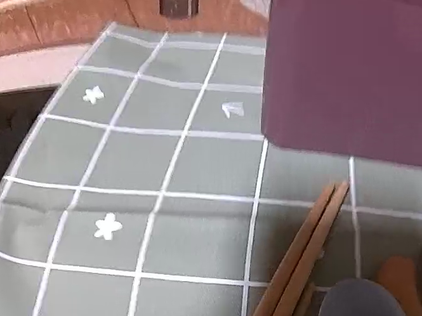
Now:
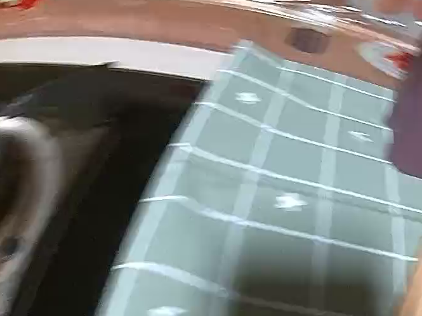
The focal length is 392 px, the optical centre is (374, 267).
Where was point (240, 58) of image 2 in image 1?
[95, 47]
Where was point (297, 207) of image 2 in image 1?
[124, 232]
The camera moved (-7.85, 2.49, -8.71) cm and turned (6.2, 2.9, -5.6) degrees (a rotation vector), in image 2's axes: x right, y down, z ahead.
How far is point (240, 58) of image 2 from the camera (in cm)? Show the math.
Same point in image 1: (95, 47)
Lens distortion: too large to triangulate
Depth by eye ≈ 29.2 cm
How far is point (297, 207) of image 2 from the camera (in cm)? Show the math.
Same point in image 1: (124, 232)
Lens distortion: too large to triangulate
Depth by eye ≈ 23.7 cm
